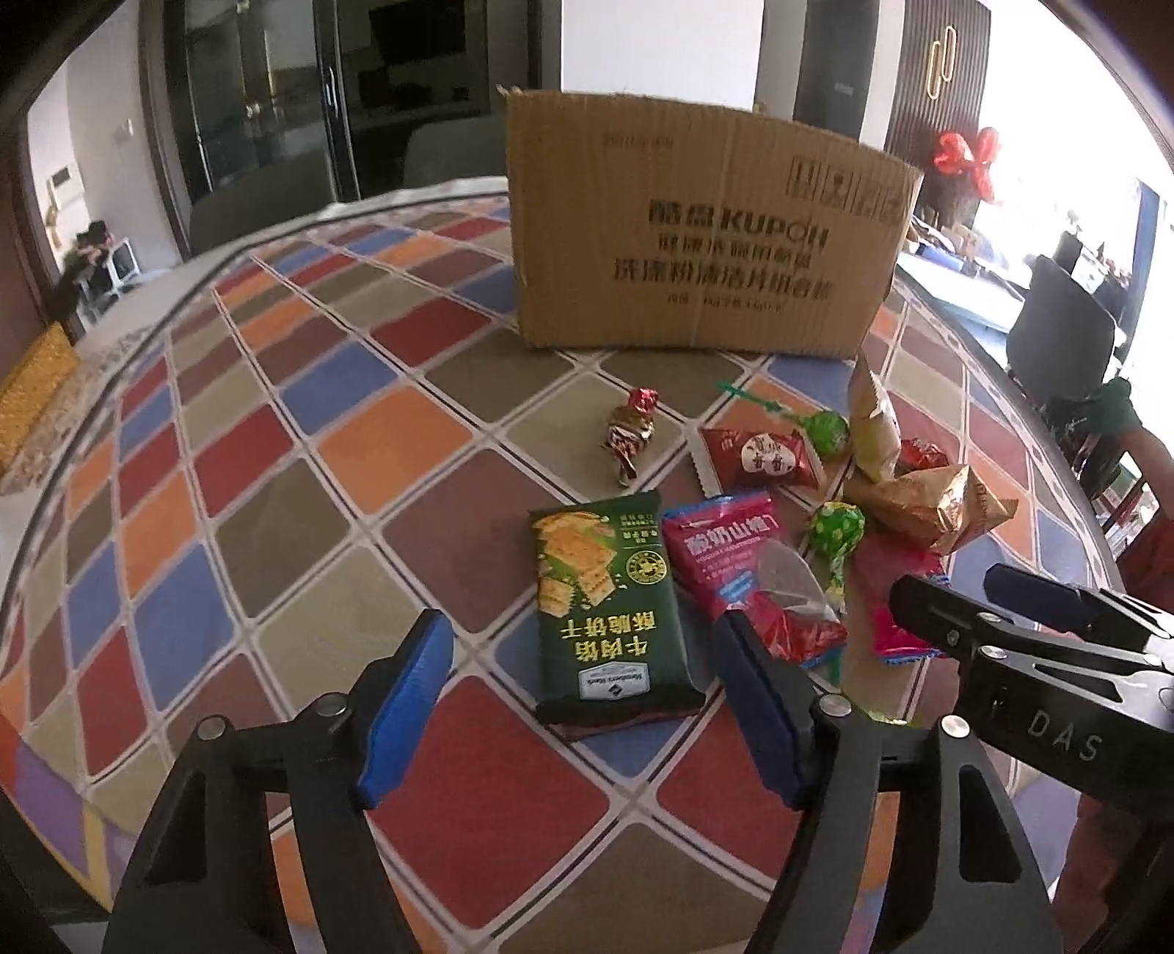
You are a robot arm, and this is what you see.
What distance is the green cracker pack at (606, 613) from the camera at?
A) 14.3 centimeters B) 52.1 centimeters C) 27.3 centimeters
A

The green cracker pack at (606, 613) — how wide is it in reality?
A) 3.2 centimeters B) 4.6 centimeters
B

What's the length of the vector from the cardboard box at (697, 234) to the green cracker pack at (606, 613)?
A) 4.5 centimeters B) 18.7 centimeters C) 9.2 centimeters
B

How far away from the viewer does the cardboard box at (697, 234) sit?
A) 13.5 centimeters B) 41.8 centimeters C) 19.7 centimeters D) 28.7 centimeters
C

